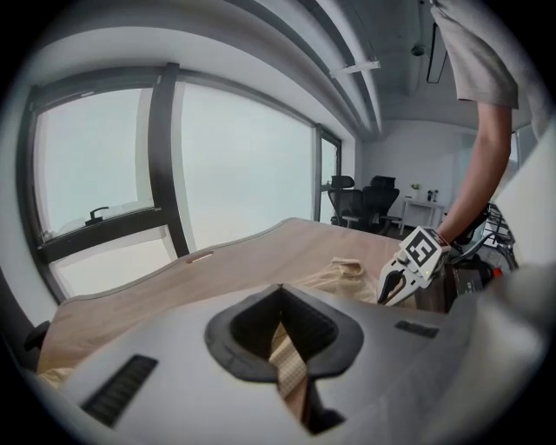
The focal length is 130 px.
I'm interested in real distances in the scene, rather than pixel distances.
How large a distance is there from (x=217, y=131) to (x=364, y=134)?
301.3cm

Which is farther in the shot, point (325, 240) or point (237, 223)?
point (237, 223)

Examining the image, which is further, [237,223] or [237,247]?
[237,223]

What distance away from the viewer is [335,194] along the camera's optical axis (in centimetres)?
152.4

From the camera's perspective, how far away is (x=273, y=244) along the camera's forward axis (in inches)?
22.95

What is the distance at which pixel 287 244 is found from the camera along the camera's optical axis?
0.579 meters

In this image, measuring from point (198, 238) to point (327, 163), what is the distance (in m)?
2.070

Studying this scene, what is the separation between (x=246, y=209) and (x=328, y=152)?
5.793ft

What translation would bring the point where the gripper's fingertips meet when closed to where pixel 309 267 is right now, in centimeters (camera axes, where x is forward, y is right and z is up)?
(31.1, 9.4, -10.4)

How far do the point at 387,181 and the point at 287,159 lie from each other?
50.23 inches

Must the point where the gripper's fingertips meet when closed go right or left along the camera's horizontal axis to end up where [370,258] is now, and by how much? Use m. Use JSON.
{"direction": "right", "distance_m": 0.340}

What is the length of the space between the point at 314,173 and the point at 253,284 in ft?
5.511

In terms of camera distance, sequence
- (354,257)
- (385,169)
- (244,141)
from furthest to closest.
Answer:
(385,169), (244,141), (354,257)

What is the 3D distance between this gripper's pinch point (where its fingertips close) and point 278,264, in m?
0.347

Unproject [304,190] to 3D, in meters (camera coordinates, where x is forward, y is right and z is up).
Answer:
(1.642, 0.324, 0.390)

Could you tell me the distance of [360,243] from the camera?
54.4cm

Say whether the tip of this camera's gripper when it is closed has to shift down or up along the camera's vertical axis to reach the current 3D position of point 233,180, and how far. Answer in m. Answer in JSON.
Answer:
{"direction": "up", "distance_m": 0.360}

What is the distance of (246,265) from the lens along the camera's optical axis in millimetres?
439

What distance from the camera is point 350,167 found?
2.203m

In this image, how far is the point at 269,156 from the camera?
1.137 m

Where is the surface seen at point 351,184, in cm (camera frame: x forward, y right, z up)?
(156.6, 95.1, 47.9)

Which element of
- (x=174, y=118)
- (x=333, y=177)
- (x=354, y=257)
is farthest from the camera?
(x=333, y=177)

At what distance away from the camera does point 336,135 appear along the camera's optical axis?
1.936 m

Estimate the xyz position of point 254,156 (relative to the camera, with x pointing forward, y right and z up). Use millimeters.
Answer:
(1025, -205, 540)

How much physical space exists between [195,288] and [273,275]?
0.783 feet

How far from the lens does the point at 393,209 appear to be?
2.371 metres
